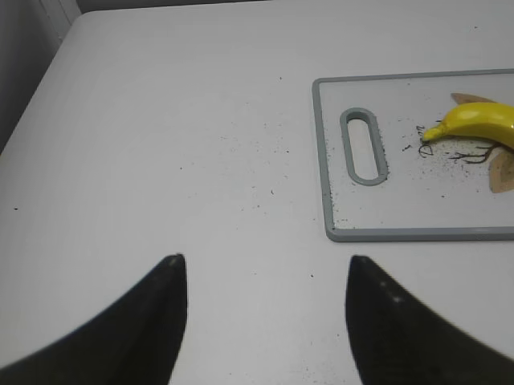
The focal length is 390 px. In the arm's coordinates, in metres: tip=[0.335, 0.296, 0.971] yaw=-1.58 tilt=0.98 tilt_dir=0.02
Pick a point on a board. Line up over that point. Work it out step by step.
Board: pixel (337, 160)
Spot straight below the gripper: below the image
Error right in the image ≈ 0.072 m
Error up in the image ≈ 0.217 m
Image right, in the arm's axes = (cos(yaw), sin(yaw)) = (cos(-1.58), sin(-1.58)) = (-0.009, -1.000)
Image up, in the arm's axes = (-sin(yaw), cos(yaw)) = (1.000, -0.009)
Move = error right × image right + error up × image up = 0.072 × (-0.009, -1.000) + 0.217 × (1.000, -0.009) = (0.216, -0.074) m
New position = tip + move = (0.335, 0.296) + (0.216, -0.074) = (0.551, 0.222) m
Length of the move = √(0.216² + (-0.074)²) = 0.228 m
Lined up already (within 0.02 m)? 0.228 ≥ 0.02, so no
